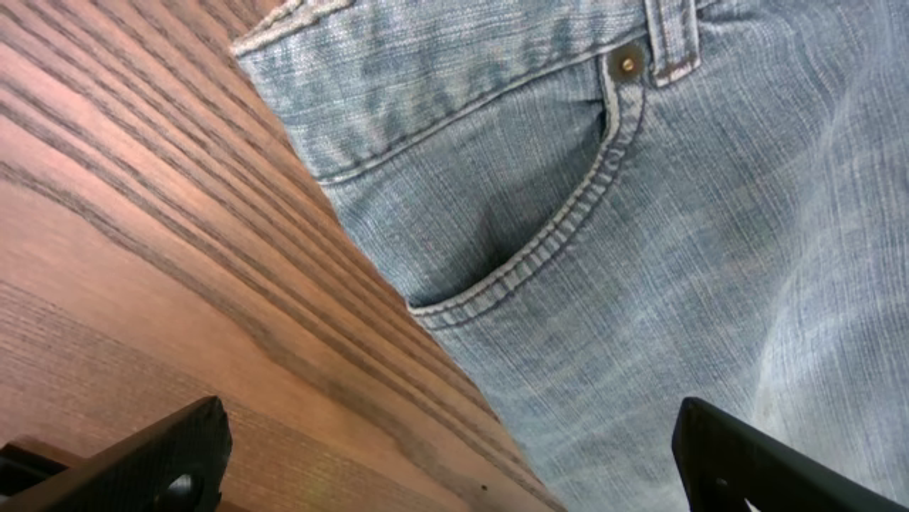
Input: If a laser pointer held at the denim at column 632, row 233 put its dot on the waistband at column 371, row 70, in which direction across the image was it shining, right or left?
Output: left
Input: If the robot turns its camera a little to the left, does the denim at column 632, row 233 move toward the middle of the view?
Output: no
